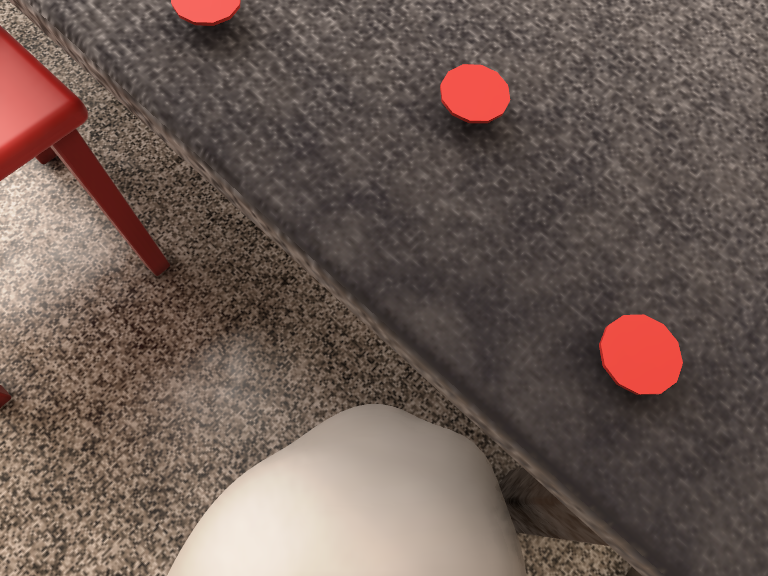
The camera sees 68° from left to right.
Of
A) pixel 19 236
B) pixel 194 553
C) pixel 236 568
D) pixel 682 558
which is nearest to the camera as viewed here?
pixel 682 558

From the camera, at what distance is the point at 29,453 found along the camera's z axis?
0.996m

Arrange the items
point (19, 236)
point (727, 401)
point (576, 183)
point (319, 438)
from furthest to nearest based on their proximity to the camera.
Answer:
1. point (19, 236)
2. point (319, 438)
3. point (576, 183)
4. point (727, 401)

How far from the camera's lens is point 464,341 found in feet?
1.224

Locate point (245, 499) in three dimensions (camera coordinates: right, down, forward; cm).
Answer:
(-17.9, 27.3, 73.9)

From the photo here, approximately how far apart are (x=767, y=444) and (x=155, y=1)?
1.788ft

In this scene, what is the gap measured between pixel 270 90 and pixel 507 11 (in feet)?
0.694

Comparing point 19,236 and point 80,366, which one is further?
point 19,236

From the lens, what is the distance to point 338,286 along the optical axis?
0.392 meters

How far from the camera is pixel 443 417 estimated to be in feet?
3.515

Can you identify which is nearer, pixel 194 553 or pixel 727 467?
pixel 727 467

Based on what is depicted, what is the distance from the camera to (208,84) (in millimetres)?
430

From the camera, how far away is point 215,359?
3.538 ft

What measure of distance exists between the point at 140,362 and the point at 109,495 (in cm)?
23.4

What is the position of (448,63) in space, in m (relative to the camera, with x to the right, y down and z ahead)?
(0.051, -0.179, 0.455)

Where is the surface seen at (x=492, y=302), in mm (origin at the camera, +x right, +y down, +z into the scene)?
(73, 10, 384)

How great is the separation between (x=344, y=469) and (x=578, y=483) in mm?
459

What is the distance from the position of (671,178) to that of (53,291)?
3.574 ft

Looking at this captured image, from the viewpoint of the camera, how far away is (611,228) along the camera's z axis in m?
0.412

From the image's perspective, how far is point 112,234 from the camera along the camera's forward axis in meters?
1.153

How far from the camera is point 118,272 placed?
3.691 ft

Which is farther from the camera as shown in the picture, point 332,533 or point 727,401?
point 332,533

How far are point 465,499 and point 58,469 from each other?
712 mm
